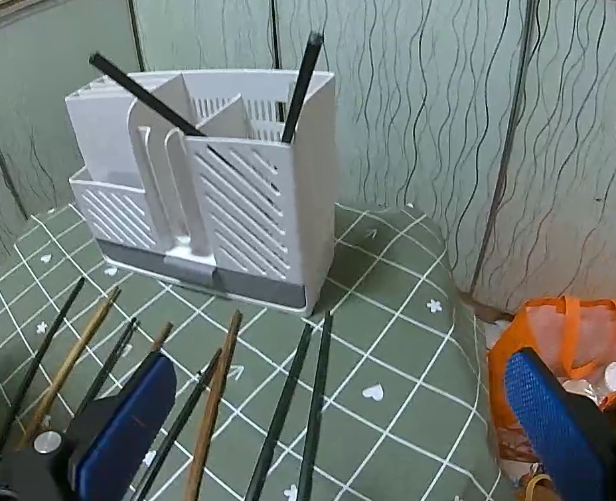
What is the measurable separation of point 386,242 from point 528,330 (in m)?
0.303

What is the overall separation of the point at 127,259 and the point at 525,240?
0.631 metres

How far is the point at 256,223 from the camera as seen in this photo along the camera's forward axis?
0.297 m

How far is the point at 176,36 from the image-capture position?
0.828 metres

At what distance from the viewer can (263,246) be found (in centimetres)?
31.0

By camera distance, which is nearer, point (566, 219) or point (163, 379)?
point (163, 379)

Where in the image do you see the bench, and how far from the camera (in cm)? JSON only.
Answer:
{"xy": [395, 418], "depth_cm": 27.6}

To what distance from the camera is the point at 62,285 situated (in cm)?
39.5

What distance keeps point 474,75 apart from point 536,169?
0.179 metres

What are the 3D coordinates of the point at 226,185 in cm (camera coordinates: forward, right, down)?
(28.0, -5.8, -4.5)

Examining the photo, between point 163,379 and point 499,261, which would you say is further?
point 499,261

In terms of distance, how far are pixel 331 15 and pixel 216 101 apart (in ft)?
1.360

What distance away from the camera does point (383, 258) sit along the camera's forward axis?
0.399 meters

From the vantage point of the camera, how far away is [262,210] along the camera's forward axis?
0.285 meters

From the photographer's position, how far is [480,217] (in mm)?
697

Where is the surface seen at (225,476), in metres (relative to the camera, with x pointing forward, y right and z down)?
(0.250, -0.060, 0.156)

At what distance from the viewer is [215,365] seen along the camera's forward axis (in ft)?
1.041

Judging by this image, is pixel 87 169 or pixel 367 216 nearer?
pixel 87 169
